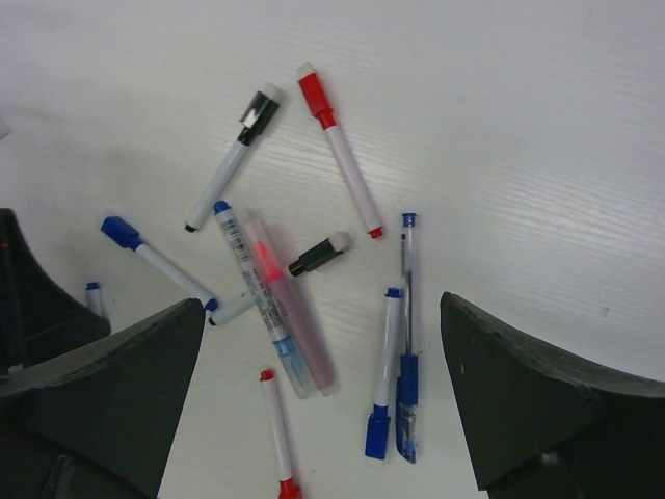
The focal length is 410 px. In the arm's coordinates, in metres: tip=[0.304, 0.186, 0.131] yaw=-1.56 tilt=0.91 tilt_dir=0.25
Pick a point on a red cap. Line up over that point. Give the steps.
Red cap: pixel (313, 88)
Where the gripper would land: (376, 283)
Offset right in the picture: about -0.033 m
Offset up in the picture: about 0.115 m
Picture right, in the arm's axes = (cos(yaw), sin(yaw)) = (cos(-1.56), sin(-1.56)) = (0.011, -1.000)
Picture up, in the arm's axes = (-sin(yaw), cos(yaw)) = (1.000, 0.011)
Move = offset right * picture right + offset up * picture up = -0.033 * (0.011, -1.000) + 0.115 * (1.000, 0.011) = (0.115, 0.034) m
Target = tip + move = (0.304, 0.186) + (0.115, 0.034) = (0.419, 0.220) m
Distance to move = sqrt(0.115^2 + 0.034^2) = 0.120 m
Lined up already (within 0.02 m)? 0.120 >= 0.02, so no
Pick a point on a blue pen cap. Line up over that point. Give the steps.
Blue pen cap: pixel (126, 236)
Where the gripper would land: (376, 283)
Offset right in the picture: about -0.176 m
Offset up in the picture: about 0.033 m
Picture right, in the arm's axes = (cos(yaw), sin(yaw)) = (cos(-1.56), sin(-1.56)) = (0.011, -1.000)
Picture up, in the arm's axes = (-sin(yaw), cos(yaw)) = (1.000, 0.011)
Move = offset right * picture right + offset up * picture up = -0.176 * (0.011, -1.000) + 0.033 * (1.000, 0.011) = (0.031, 0.176) m
Target = tip + move = (0.304, 0.186) + (0.031, 0.176) = (0.335, 0.362) m
Distance to move = sqrt(0.031^2 + 0.176^2) = 0.179 m
Lined up already (within 0.02 m)? 0.179 >= 0.02, so no
